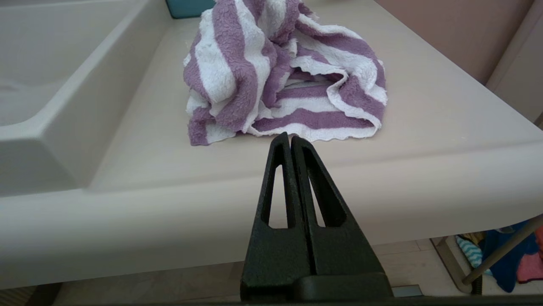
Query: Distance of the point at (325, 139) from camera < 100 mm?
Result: No.
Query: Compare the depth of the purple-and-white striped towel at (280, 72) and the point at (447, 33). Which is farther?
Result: The point at (447, 33).
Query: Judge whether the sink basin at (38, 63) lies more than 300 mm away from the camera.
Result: Yes.
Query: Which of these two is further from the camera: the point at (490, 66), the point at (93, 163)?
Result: The point at (490, 66).
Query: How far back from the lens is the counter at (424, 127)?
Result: Approximately 246 mm.
